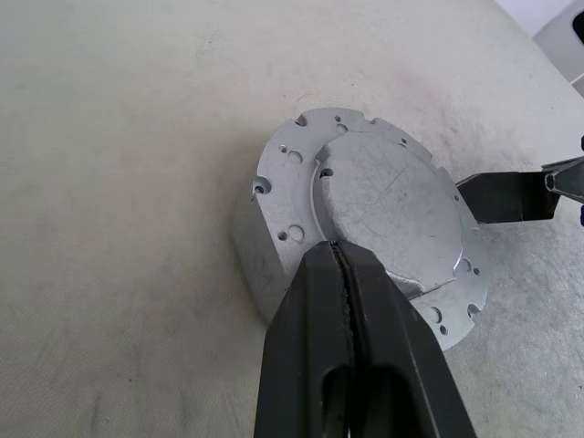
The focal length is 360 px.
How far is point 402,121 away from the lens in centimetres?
24.6

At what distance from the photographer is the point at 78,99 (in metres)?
0.142

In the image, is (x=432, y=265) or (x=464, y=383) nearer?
(x=432, y=265)

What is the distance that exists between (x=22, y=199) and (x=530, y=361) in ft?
0.808

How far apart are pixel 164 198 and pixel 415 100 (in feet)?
0.680

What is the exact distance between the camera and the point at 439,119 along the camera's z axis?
0.272m

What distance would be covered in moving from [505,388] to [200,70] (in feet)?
0.723

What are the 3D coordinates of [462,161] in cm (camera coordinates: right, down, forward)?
(12.4, -4.3, 26.0)

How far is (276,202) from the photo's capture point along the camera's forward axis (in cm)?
10.6

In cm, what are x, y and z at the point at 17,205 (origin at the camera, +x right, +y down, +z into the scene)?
(-8.8, -0.5, 11.5)

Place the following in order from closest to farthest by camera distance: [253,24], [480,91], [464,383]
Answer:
1. [464,383]
2. [253,24]
3. [480,91]

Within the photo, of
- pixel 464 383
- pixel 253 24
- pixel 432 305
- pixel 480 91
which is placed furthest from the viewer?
pixel 480 91

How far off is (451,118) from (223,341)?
0.250 meters

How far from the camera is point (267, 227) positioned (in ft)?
0.329

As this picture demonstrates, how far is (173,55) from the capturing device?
177 mm

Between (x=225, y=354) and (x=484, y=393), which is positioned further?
(x=484, y=393)

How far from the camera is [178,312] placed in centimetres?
12.0

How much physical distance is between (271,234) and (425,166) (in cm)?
7.6

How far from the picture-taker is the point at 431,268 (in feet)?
0.380

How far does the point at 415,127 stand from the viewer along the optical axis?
0.250 m

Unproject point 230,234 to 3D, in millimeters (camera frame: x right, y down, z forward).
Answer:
(-24, 6, 143)

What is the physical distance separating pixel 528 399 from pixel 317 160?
0.554ft
